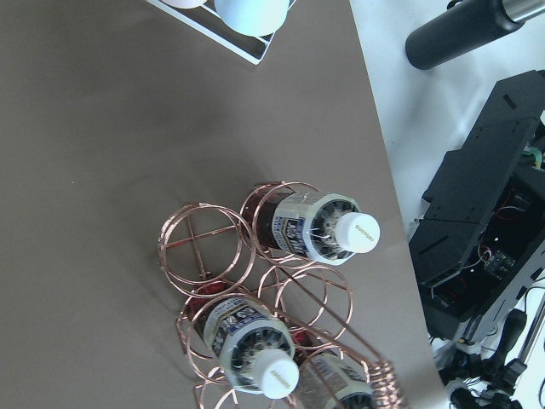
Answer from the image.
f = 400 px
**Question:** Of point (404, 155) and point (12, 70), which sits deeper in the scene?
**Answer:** point (404, 155)

